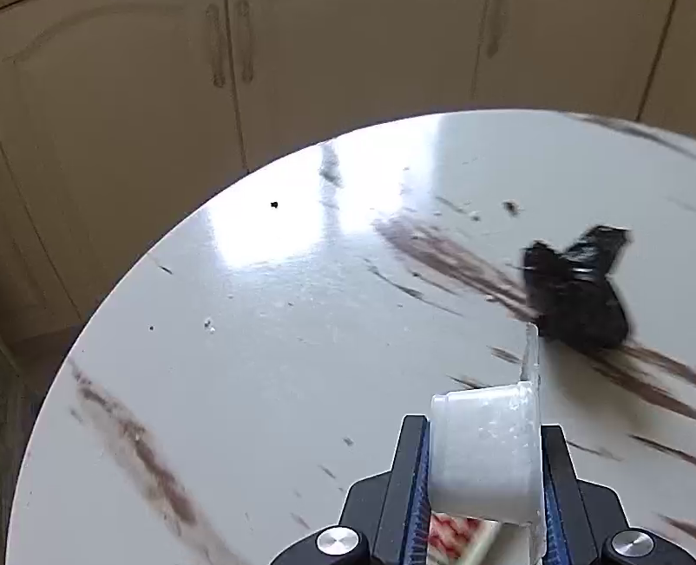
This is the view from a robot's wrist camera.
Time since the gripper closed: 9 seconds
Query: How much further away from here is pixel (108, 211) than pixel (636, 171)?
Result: 463 mm
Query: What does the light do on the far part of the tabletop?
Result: Makes a bright glare
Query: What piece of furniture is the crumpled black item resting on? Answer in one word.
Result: Table
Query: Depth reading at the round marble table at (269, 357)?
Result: 245 mm
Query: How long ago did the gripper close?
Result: 9 seconds ago
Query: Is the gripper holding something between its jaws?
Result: Yes, it is
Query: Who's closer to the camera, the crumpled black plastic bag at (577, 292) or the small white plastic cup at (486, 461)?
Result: the small white plastic cup
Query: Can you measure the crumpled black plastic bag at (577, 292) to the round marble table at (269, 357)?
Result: 141 mm
